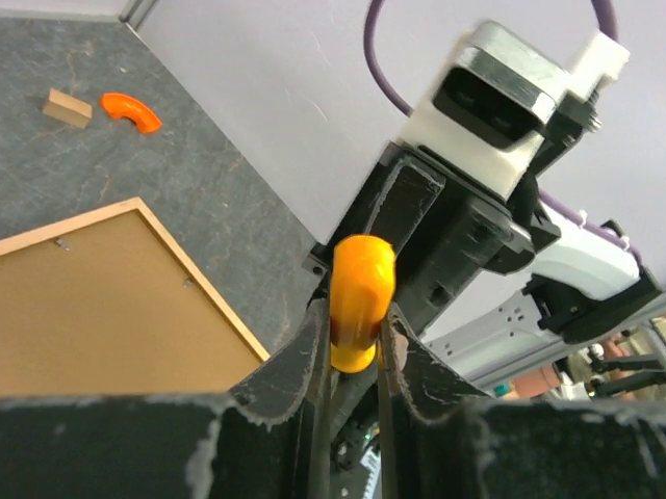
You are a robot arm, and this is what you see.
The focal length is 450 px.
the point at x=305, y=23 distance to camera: 30.8 inches.
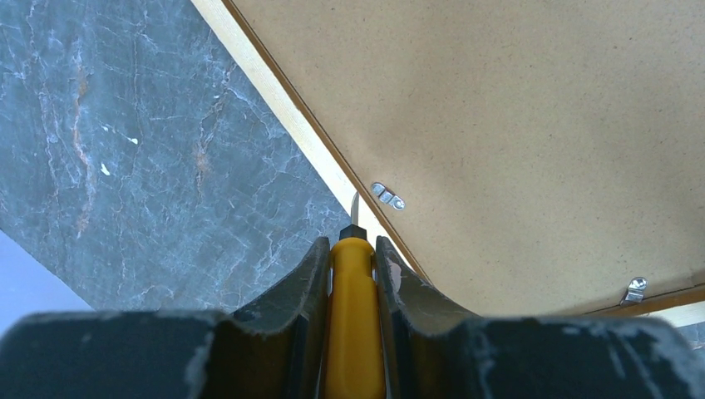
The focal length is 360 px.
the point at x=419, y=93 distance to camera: 7.2 inches.
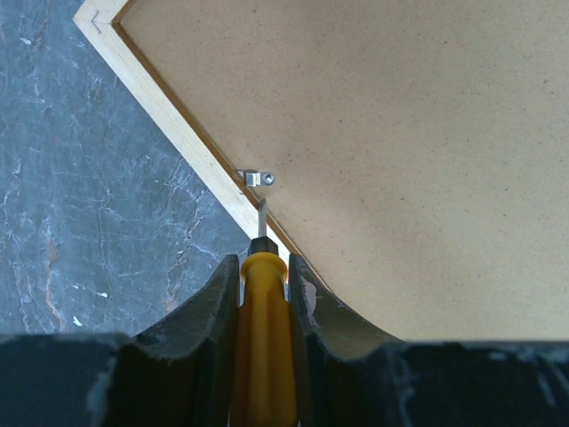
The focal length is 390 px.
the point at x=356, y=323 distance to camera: 3.3 inches.
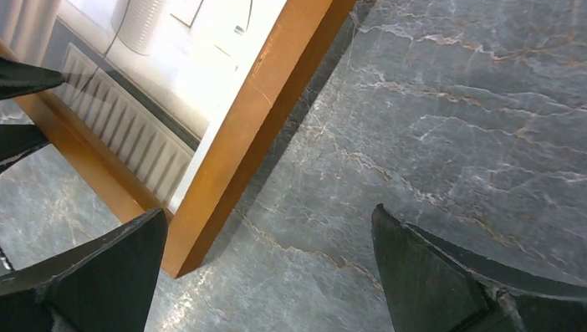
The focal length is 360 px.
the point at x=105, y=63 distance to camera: 9.1 inches.
